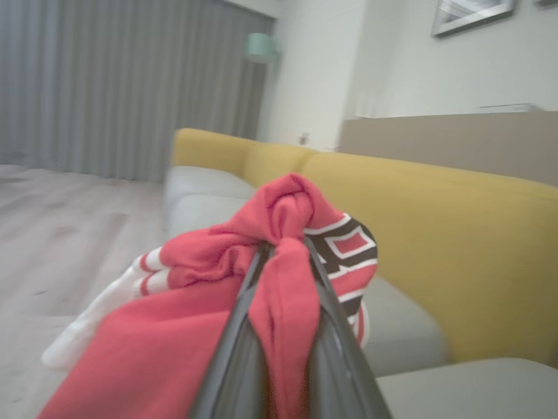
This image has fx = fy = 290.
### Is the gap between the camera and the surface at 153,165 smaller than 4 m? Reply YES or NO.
YES.

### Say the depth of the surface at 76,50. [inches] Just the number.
106.6

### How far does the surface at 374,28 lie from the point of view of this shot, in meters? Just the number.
1.675

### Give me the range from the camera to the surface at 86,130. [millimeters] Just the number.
2902

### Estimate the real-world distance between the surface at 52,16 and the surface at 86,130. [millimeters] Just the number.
1019

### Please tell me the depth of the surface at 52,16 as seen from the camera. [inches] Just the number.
101.2

